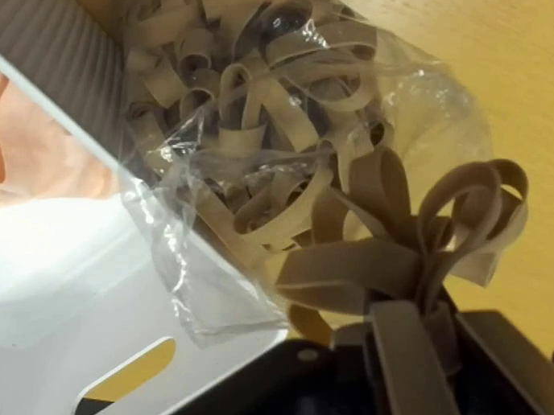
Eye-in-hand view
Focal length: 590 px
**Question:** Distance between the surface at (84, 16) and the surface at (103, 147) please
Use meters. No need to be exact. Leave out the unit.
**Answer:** 0.14

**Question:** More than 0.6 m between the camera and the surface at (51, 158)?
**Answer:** no

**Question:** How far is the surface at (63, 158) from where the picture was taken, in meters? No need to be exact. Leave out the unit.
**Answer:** 0.38

